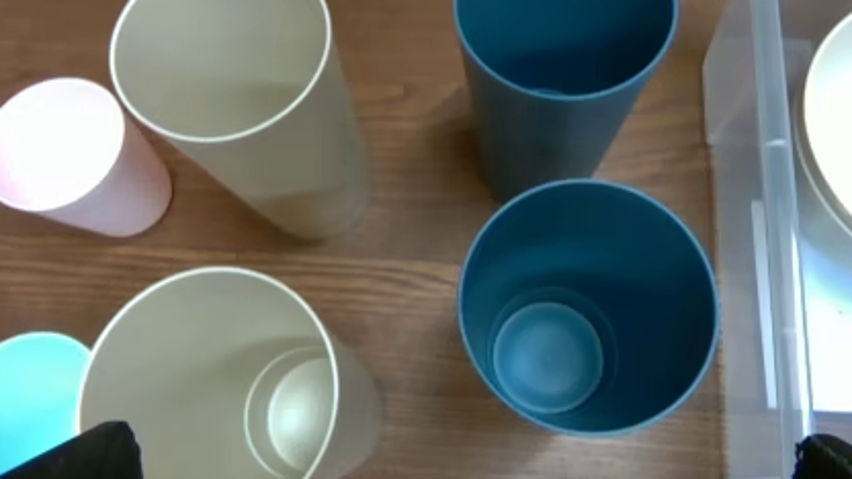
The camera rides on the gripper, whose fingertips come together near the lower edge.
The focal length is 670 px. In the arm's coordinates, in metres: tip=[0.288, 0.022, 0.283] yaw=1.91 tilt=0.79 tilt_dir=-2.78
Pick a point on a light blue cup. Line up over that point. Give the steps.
Light blue cup: pixel (11, 412)
Where the gripper would land: (479, 455)
Error right in the picture ~ -0.239 m
Error up in the picture ~ 0.017 m
Picture right, in the arm's axes = (cos(yaw), sin(yaw)) = (cos(1.91), sin(1.91)) = (-0.333, 0.943)
Picture up, in the arm's axes = (-sin(yaw), cos(yaw)) = (-0.943, -0.333)
Move = error right * picture right + error up * picture up = -0.239 * (-0.333, 0.943) + 0.017 * (-0.943, -0.333) = (0.064, -0.231) m
Target = tip + move = (0.288, 0.022) + (0.064, -0.231) = (0.352, -0.209) m
Length of the move = sqrt(0.064**2 + (-0.231)**2) = 0.240 m
Lined up before the move (within 0.02 m)? 0.240 >= 0.02, so no
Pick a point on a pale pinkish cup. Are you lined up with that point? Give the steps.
Pale pinkish cup: pixel (70, 168)
Where the gripper would land: (479, 455)
Error right in the picture ~ -0.228 m
Error up in the picture ~ 0.148 m
Picture right, in the arm's axes = (cos(yaw), sin(yaw)) = (cos(1.91), sin(1.91)) = (-0.333, 0.943)
Picture up, in the arm's axes = (-sin(yaw), cos(yaw)) = (-0.943, -0.333)
Move = error right * picture right + error up * picture up = -0.228 * (-0.333, 0.943) + 0.148 * (-0.943, -0.333) = (-0.064, -0.264) m
Target = tip + move = (0.288, 0.022) + (-0.064, -0.264) = (0.224, -0.242) m
Length of the move = sqrt((-0.064)**2 + (-0.264)**2) = 0.272 m
Lined up (within 0.02 m)? 0.272 >= 0.02, so no
